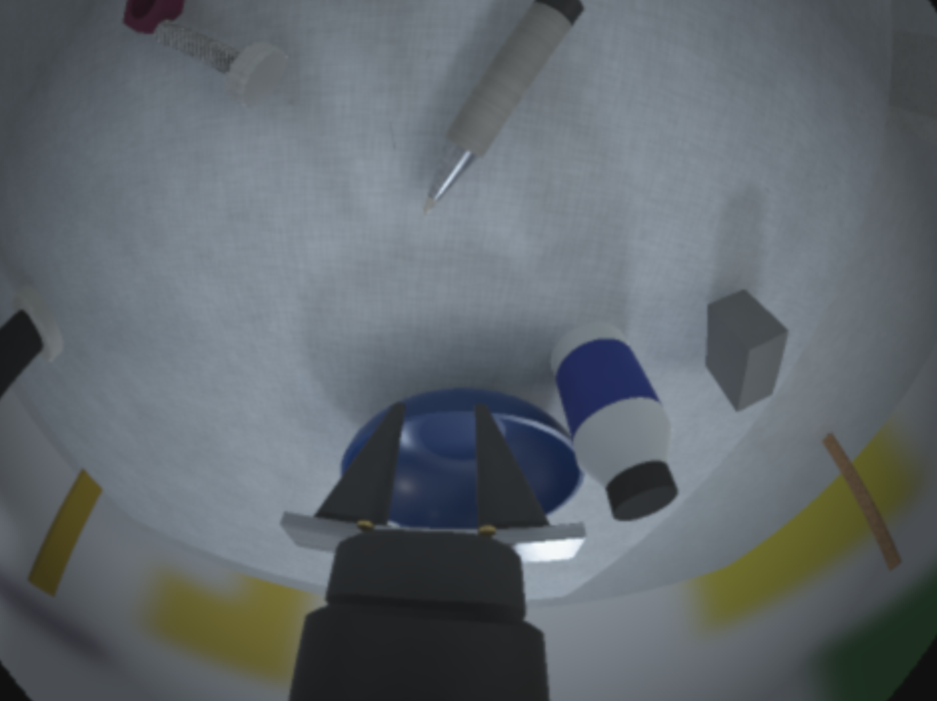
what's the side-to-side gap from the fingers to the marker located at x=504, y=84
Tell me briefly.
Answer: From here, 0.025 m to the right.
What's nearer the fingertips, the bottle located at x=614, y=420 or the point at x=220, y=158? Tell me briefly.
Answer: Closer one's the bottle located at x=614, y=420.
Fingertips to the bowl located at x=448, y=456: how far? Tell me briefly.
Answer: roughly 0.117 m
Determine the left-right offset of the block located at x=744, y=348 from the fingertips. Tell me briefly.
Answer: Estimate: 0.162 m to the right.
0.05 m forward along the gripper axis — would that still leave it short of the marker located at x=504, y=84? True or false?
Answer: False.
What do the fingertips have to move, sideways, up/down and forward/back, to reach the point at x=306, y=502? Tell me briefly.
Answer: 0.154 m to the left, 0.215 m down and 0.064 m forward, gripper frame.
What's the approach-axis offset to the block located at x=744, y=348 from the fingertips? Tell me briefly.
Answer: Around 0.008 m to go.
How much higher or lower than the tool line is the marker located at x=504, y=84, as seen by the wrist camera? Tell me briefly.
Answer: Roughly 0.130 m up.
